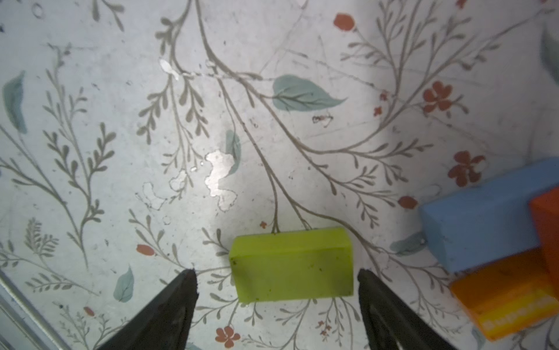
What left-right and up-down translation of the end effector aligns it with the lime-green block at [286, 265], leaving depth alone? 0.5 centimeters right; 0.5 centimeters up
State whether the orange block at [505, 295] appears left or right of the gripper. right
How far is it from the fingertips to the blue block at [478, 226]? 9.3 centimeters
In the gripper's own frame, where vertically is the orange block at [505, 295] compared with the gripper's line of pointing? 0.7 centimeters down
